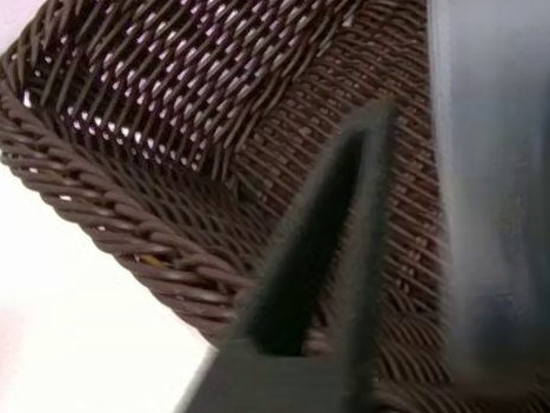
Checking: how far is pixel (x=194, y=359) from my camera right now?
That's 0.317 m.
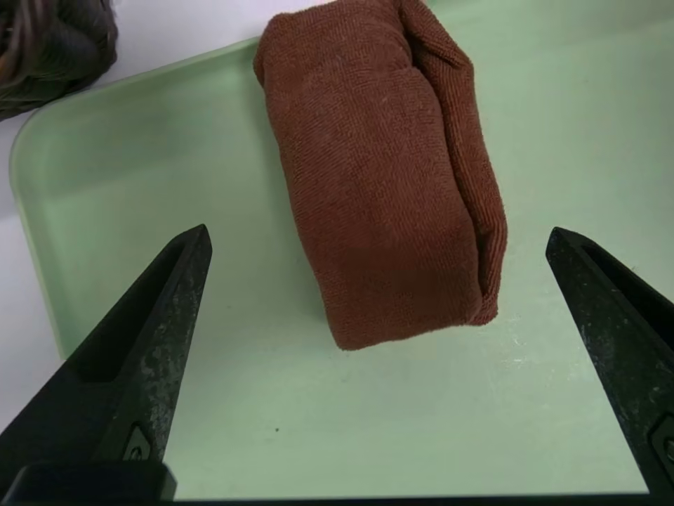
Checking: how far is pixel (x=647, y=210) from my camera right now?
That's 0.206 m.
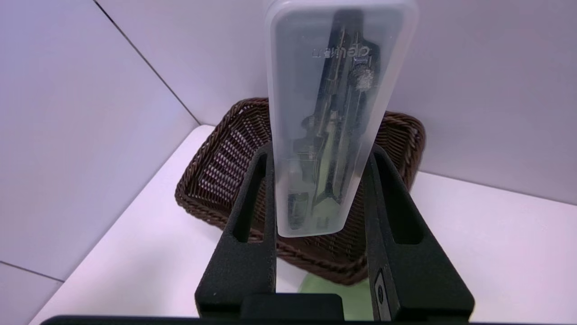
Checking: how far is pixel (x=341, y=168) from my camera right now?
That's 0.111 m.
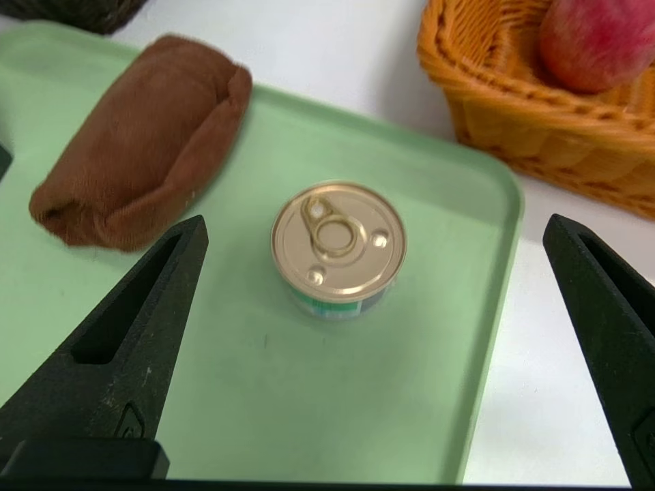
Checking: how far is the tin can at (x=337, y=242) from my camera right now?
That's 0.218 m.
